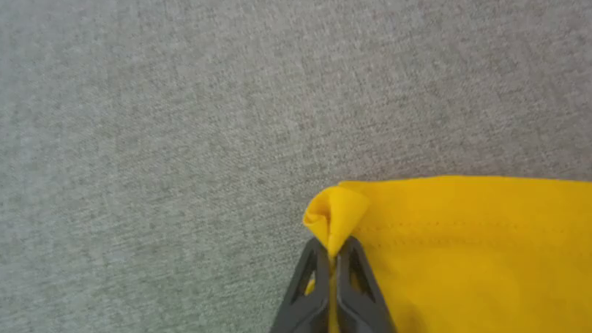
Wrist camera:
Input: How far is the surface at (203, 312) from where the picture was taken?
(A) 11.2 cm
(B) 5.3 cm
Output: A
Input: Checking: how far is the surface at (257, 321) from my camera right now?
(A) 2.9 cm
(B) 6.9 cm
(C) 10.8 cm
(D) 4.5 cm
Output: C
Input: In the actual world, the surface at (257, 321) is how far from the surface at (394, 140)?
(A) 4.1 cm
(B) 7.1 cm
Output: B
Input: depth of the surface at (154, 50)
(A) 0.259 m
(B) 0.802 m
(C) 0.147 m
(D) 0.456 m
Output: C
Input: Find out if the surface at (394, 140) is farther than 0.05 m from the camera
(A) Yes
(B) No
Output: A
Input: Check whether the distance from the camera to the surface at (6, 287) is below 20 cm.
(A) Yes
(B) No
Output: A
